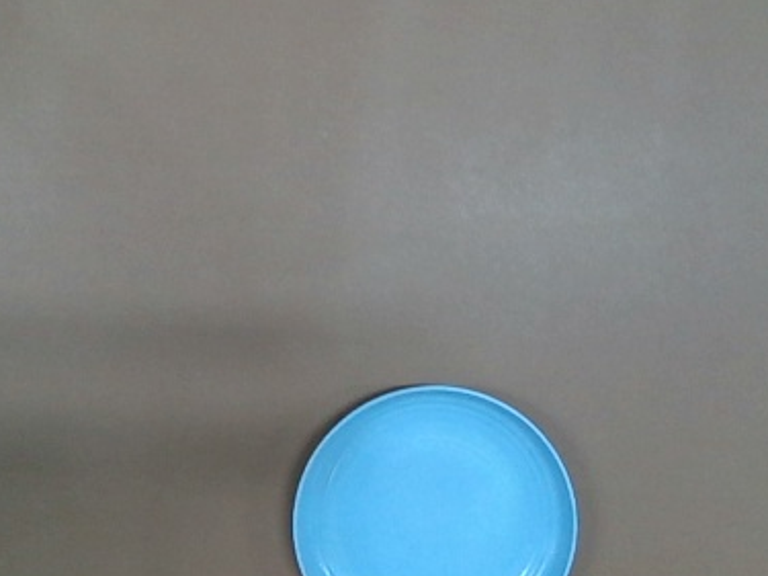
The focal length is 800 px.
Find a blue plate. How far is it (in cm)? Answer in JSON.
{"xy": [437, 499], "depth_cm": 56.9}
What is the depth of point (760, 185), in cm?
55.9
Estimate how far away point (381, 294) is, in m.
0.568
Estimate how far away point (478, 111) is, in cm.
56.0
